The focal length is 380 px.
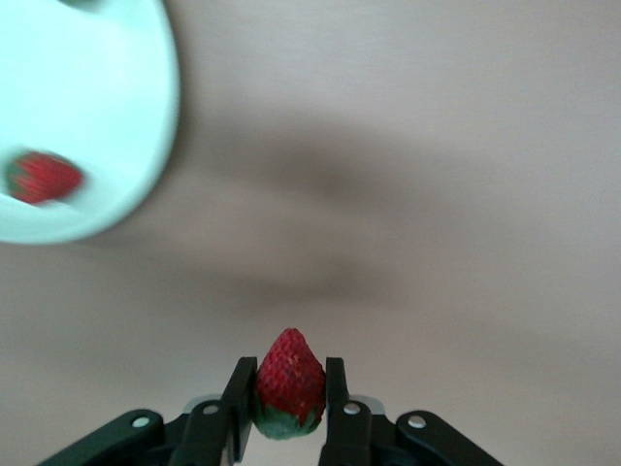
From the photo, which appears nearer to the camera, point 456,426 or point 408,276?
point 408,276

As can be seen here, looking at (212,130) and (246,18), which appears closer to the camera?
(246,18)

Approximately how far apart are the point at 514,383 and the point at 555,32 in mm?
242

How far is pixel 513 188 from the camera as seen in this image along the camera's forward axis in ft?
0.76

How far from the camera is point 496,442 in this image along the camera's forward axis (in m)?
0.31

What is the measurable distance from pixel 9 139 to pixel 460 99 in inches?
10.33

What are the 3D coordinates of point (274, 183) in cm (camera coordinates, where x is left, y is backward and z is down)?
(2.4, -23.2, -3.3)

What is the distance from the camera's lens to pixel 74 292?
262 mm

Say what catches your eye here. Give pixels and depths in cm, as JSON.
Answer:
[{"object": "bare tablecloth", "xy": [408, 175], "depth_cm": 23.0}]

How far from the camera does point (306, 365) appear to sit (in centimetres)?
14.1

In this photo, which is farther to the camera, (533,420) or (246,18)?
(533,420)

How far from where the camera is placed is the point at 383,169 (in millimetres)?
228

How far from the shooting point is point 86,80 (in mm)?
205

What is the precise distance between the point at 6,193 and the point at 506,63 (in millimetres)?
303

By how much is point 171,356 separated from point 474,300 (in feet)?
0.74

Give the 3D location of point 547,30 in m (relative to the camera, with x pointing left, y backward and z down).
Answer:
(-0.126, -0.200, -0.111)

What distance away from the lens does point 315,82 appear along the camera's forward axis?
210mm

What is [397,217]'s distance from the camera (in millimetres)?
240
